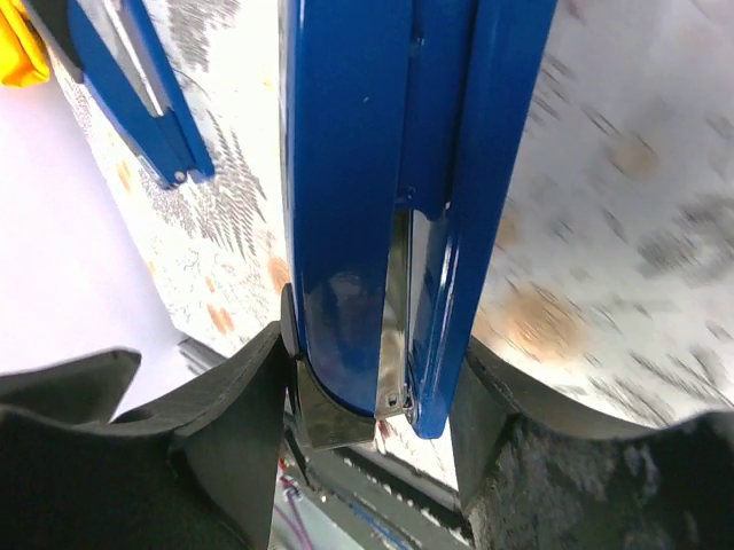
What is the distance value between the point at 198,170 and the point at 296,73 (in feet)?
0.89

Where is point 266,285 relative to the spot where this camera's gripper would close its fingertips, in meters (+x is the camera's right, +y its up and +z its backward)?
(-0.075, 0.014, -0.178)

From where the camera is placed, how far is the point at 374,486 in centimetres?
33.3

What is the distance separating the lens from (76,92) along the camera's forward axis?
53.3cm

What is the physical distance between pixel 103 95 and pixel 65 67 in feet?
0.11

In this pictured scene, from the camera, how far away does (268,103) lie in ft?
0.72

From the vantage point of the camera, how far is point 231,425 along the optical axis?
85 mm

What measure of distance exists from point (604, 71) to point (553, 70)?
1.3cm

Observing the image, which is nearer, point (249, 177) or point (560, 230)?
point (560, 230)

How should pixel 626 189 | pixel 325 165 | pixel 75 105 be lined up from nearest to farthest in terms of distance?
pixel 325 165 < pixel 626 189 < pixel 75 105

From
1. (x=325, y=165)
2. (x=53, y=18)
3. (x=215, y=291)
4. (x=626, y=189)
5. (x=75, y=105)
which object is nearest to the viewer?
(x=325, y=165)

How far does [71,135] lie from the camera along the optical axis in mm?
641

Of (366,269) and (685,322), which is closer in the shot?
(366,269)

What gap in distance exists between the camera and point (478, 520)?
10.3 cm

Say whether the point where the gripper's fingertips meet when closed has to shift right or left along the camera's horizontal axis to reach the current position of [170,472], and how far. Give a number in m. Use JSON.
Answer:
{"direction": "left", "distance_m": 0.026}

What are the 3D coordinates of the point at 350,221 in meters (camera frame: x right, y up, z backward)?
(-0.004, 0.010, -0.080)

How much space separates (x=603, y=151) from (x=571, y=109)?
1.4cm

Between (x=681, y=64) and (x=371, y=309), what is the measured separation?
83 mm

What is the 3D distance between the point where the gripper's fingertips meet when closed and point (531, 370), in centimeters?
6.2

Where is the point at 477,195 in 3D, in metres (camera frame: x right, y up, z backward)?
(0.019, 0.015, -0.079)

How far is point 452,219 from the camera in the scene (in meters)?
0.08

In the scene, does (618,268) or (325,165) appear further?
(618,268)

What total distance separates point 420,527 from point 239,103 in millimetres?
289

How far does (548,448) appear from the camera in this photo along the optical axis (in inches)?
2.44

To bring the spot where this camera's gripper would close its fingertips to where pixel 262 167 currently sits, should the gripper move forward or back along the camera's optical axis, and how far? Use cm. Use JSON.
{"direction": "forward", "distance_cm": 10.6}

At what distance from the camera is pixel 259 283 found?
0.34 metres

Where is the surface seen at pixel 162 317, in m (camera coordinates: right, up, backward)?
(-0.348, -0.063, -0.744)
